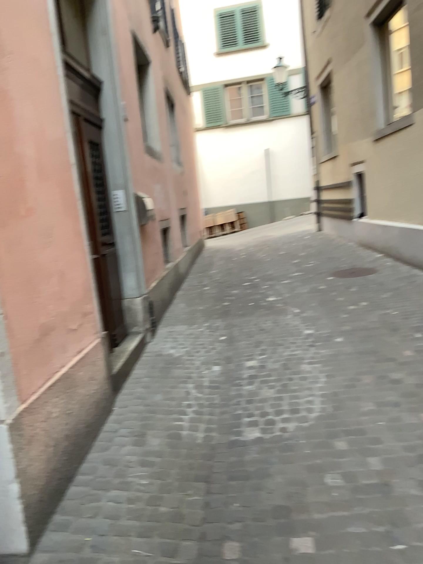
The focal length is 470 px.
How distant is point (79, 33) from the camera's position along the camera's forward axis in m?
4.14

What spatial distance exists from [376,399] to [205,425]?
3.73 feet

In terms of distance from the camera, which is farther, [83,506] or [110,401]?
[110,401]

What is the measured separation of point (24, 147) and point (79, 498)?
5.67 feet

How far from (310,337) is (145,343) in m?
1.56

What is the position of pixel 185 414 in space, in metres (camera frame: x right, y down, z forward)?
(-0.18, 0.89, 3.16)

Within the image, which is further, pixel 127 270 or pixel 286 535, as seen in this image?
pixel 127 270

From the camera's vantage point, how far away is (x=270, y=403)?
3.23m

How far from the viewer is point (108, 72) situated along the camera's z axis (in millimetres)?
4113

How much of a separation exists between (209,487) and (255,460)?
32 cm

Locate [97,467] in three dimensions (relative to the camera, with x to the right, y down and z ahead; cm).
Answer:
(-63, 101, 256)

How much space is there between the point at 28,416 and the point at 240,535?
106 centimetres

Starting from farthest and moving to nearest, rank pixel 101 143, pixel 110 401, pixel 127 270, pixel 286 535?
1. pixel 127 270
2. pixel 101 143
3. pixel 110 401
4. pixel 286 535

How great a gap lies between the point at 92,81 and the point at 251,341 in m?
2.69

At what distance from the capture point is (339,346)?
13.5 ft

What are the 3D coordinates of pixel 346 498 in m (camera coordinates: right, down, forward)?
(0.62, 1.02, 2.21)

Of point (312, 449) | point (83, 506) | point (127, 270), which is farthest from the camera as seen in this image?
point (127, 270)

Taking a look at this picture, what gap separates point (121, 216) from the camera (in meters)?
4.27

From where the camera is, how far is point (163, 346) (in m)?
4.48

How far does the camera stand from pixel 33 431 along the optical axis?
6.86ft

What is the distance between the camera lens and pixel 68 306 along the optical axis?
263 cm

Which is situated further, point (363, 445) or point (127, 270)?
point (127, 270)

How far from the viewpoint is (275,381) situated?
358cm
